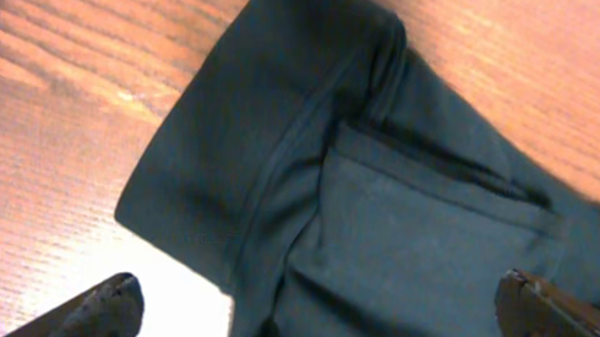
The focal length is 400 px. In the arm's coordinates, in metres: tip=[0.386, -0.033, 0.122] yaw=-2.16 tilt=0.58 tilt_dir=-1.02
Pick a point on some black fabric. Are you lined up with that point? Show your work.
Black fabric: pixel (331, 186)
Spot straight below the gripper: (256, 226)
Gap right in the picture: about 0.043 m
Gap up in the picture: about 0.022 m
Picture right, in the arm's axes = (cos(yaw), sin(yaw)) = (cos(-2.16), sin(-2.16)) = (-0.556, -0.831)
Picture up, in the arm's axes = (-sin(yaw), cos(yaw)) = (0.831, -0.556)
Move = gap right * picture right + gap up * picture up = 0.043 * (-0.556, -0.831) + 0.022 * (0.831, -0.556) = (-0.006, -0.048) m
New position = tip + move = (0.386, -0.033) + (-0.006, -0.048) = (0.380, -0.081) m
Length of the move = sqrt((-0.006)^2 + (-0.048)^2) = 0.048 m
Lined up (within 0.02 m)? 0.048 >= 0.02, so no
